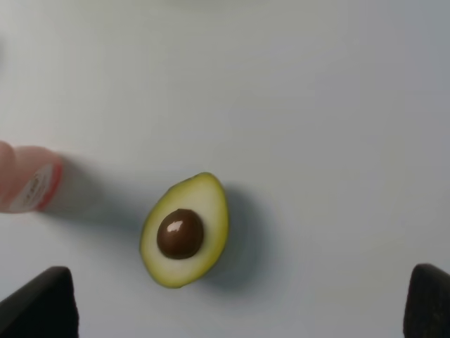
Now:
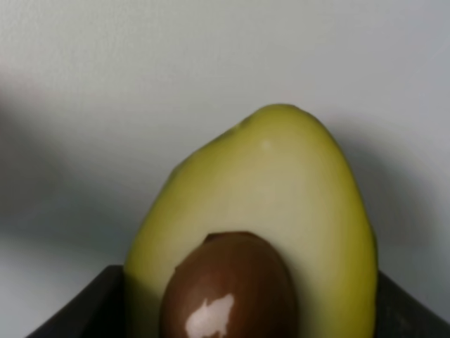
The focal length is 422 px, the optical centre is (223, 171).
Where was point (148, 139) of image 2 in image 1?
[134, 179]
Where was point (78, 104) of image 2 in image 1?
[108, 166]
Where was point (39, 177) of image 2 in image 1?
[88, 195]
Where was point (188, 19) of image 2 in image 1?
[151, 137]
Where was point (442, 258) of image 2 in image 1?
[243, 223]
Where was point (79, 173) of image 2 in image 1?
[105, 193]
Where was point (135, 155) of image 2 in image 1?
[128, 186]
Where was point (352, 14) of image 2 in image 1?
[205, 137]
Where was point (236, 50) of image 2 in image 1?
[168, 148]
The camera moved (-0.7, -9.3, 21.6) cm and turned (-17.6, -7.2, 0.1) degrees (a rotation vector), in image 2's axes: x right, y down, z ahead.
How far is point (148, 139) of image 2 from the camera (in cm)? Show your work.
In image 1: (134, 179)
Lens distortion: small
Corrected for the turn = (134, 179) rotated by (17.6, 7.2, -0.1) degrees = (186, 47)
Shift in y = 47 − 139 = -92 px
Pixels from centre = 47 − 171 = -124 px
Depth = (focal length × move down − pixels from centre × move ahead) ÷ shift = (422 × (-9.3) − (-124) × 21.6) ÷ (-92) = (-3924.6 − (-2678.4)) ÷ (-92) = -1246.2 ÷ (-92) = 13.5 cm
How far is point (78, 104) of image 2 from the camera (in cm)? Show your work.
In image 1: (108, 166)
Lens distortion: small
Corrected for the turn = (108, 166) rotated by (17.6, 7.2, -0.1) degrees = (159, 34)
Shift in x = 159 − 78 = 81 px
Pixels from centre = 159 − 223 = -64 px
Depth = (focal length × move right − pixels from centre × move ahead) ÷ shift = (422 × (-0.7) − (-64) × 21.6) ÷ 81 = (-295.4 − (-1382.4)) ÷ 81 = 1087 ÷ 81 = 13.4 cm
